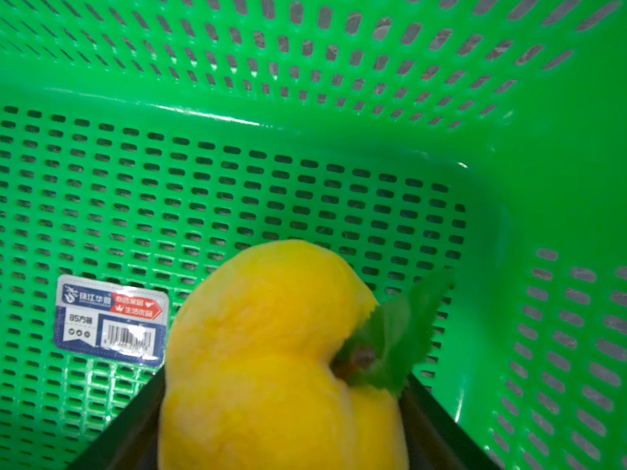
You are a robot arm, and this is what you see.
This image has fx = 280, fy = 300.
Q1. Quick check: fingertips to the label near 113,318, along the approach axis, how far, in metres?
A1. Still 0.036 m.

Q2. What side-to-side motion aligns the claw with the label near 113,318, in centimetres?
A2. Around 8.0 cm left.

